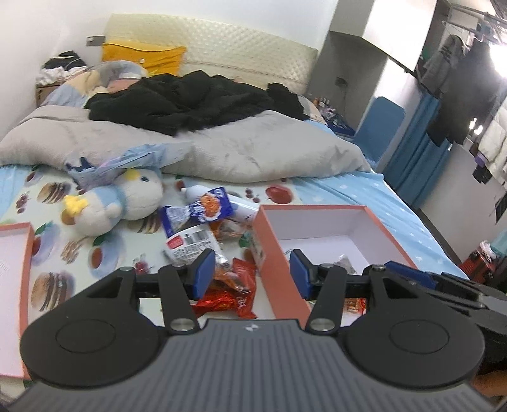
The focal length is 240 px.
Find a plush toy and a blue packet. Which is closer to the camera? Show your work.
Plush toy: pixel (132, 196), depth ≈ 46.2 cm
Blue packet: pixel (214, 206), depth ≈ 53.9 cm
Compare the depths: 46.2 < 53.9
Answer: plush toy
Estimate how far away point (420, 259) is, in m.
0.670
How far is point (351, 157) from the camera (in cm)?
96.8
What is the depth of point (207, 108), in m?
0.844
